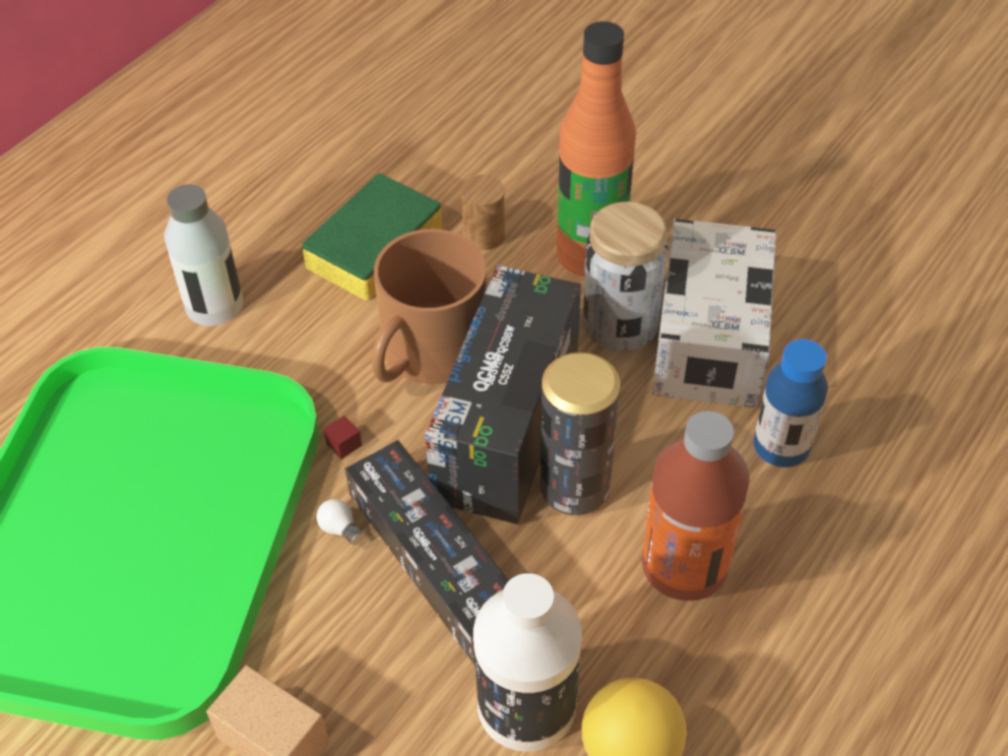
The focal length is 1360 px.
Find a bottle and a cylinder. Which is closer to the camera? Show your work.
Bottle: at (791, 405), depth ≈ 98.0 cm
Cylinder: at (483, 211), depth ≈ 114.7 cm
Comparison: 98.0 < 114.7
Closer: bottle
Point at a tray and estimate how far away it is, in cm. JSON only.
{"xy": [142, 535], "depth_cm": 100.3}
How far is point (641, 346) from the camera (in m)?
1.106
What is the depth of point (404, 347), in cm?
106.6
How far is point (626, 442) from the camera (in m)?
1.055
